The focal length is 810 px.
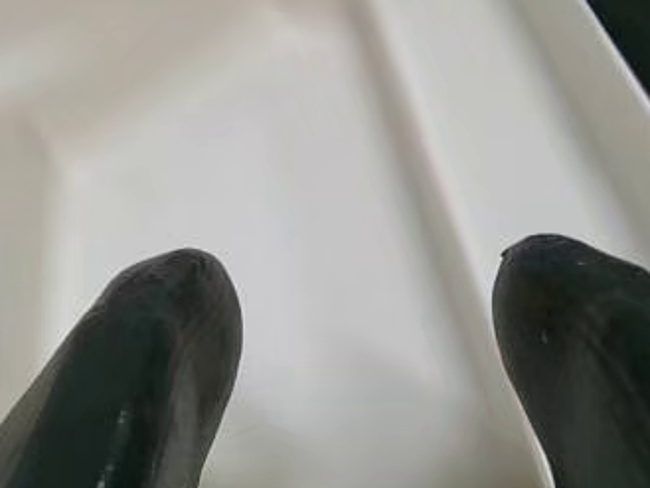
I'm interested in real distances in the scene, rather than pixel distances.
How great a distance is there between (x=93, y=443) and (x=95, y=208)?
15.9 cm

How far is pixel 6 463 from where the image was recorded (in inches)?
2.45

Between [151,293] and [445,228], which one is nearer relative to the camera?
[151,293]

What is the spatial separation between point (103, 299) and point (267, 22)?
0.567 ft

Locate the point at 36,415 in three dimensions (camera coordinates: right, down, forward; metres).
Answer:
(-0.023, 0.014, 0.065)

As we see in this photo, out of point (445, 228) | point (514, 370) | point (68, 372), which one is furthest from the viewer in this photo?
point (445, 228)

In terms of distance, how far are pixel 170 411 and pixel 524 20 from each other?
0.175 metres

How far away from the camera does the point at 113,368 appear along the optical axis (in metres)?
0.068

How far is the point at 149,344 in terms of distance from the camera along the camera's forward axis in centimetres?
7.2

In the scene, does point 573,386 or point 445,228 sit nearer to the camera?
point 573,386

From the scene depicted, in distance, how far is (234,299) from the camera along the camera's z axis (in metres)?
0.102

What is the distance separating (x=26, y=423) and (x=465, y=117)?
15.3 cm

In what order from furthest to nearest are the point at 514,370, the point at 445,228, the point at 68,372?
the point at 445,228, the point at 514,370, the point at 68,372

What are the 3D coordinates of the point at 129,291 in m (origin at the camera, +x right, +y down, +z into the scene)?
(-0.020, 0.005, 0.081)

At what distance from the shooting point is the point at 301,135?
0.213 meters

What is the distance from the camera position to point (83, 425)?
6.3 cm

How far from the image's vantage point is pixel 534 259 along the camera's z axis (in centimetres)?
9.2

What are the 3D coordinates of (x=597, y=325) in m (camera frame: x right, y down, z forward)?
(0.025, 0.007, 0.075)

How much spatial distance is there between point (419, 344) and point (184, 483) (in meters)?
0.090

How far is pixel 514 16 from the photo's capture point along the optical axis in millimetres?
216

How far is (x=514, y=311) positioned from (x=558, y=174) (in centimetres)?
9.1

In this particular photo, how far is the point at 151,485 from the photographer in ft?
0.208
